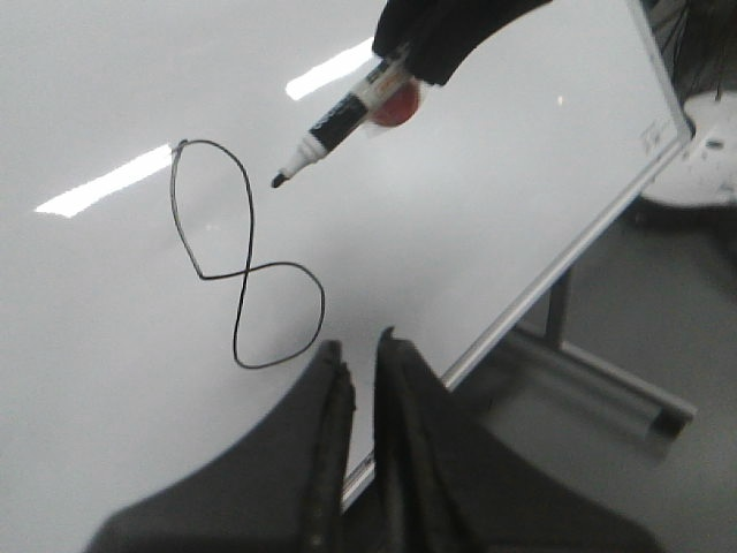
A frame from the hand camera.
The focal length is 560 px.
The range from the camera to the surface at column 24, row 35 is 32.7 cm.
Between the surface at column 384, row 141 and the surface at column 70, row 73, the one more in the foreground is the surface at column 70, row 73.
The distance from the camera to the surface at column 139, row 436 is 35.1 cm.
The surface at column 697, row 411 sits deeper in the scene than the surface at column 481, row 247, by 70.1 cm.
